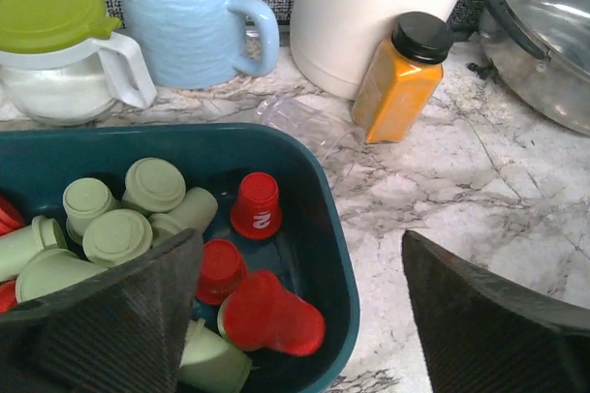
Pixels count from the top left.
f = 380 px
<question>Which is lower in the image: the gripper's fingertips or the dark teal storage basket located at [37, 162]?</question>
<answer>the gripper's fingertips</answer>
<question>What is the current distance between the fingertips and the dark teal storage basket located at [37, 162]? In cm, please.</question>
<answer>17.4</answer>
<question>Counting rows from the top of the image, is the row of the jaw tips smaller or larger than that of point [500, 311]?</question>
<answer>smaller</answer>
